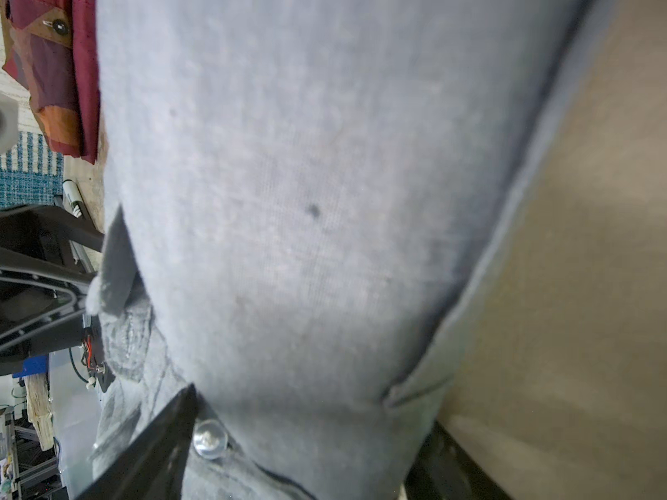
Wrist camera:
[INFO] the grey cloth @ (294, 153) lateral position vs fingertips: Right by 0.1 cm
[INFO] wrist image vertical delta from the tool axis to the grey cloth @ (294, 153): Up by 7.9 cm
